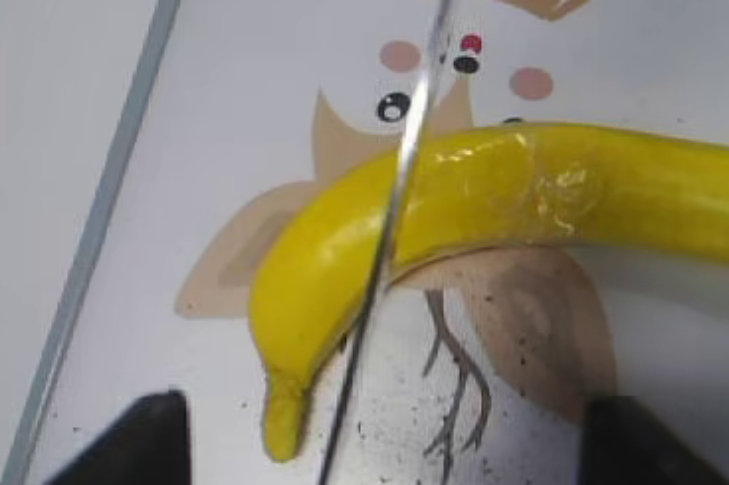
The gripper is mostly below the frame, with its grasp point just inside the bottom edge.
Should the TCP slide left or right to align with the banana? -> Right
What's the depth to the banana? -> About 10.5 inches
